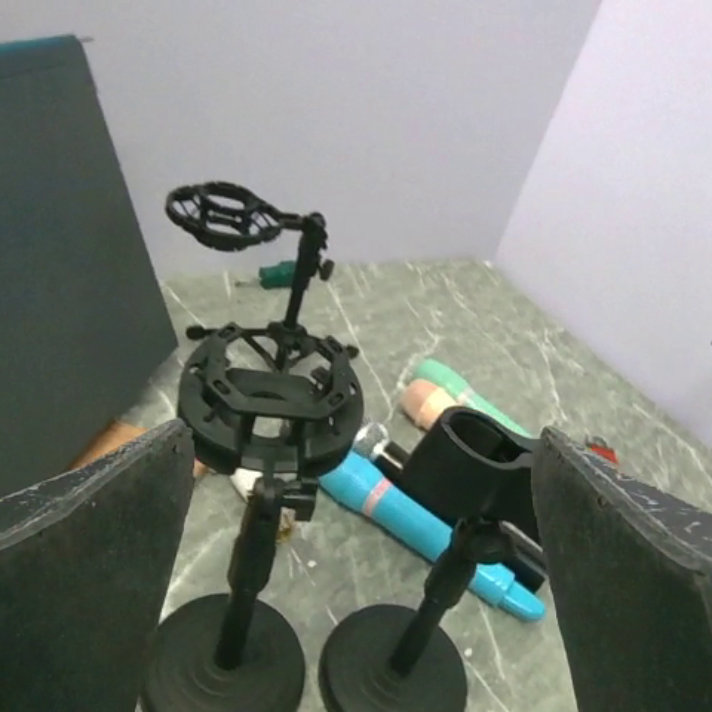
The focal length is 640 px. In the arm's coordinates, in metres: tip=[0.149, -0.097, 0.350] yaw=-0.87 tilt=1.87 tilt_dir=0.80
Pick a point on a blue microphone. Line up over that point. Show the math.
Blue microphone: pixel (356, 485)
Spot straight below the gripper: below the image
Offset right in the image ≈ 0.067 m
Offset up in the image ≈ 0.298 m
Image right, in the arm's axes = (cos(yaw), sin(yaw)) = (cos(-0.87), sin(-0.87)) = (0.645, -0.764)
Image up, in the arm's axes = (-sin(yaw), cos(yaw)) = (0.764, 0.645)
Move = offset right × image right + offset up × image up = 0.067 × (0.645, -0.764) + 0.298 × (0.764, 0.645) = (0.271, 0.141) m
Goal = tip + move = (0.149, -0.097) + (0.271, 0.141) = (0.420, 0.044) m
Distance to move = √(0.271² + 0.141²) = 0.305 m
Lined up before moving (within 0.02 m)? 0.305 ≥ 0.02, so no
